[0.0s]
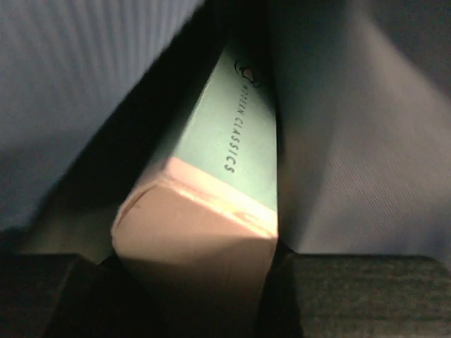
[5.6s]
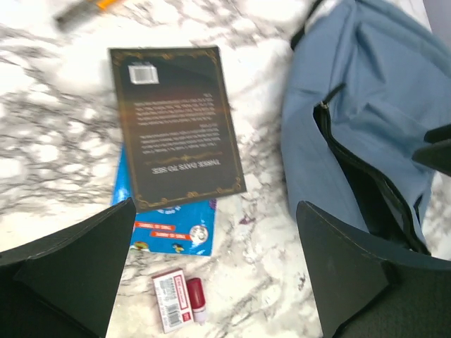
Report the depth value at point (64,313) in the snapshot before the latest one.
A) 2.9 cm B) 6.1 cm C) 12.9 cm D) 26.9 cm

A

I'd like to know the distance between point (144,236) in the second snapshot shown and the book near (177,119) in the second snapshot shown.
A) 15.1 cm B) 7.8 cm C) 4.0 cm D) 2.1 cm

A

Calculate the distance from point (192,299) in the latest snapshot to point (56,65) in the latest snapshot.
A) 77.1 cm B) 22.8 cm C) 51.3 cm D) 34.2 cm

D

